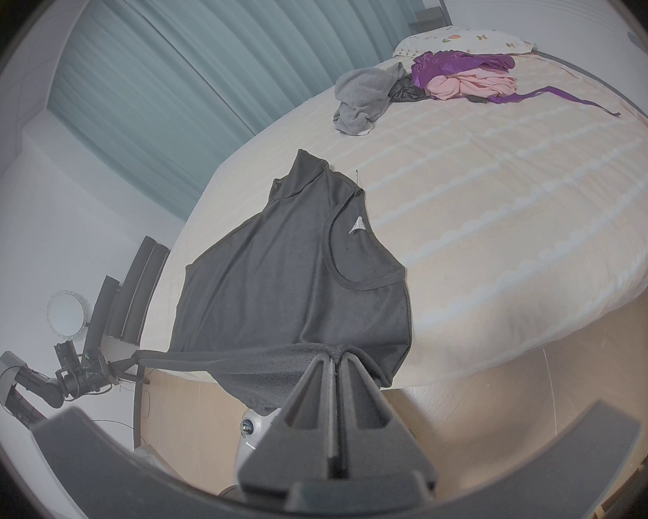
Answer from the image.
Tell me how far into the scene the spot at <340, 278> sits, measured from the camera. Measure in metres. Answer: Roughly 0.247 m.
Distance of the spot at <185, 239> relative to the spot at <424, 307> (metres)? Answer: Roughly 1.034 m.
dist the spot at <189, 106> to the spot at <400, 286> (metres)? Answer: Roughly 2.063 m.
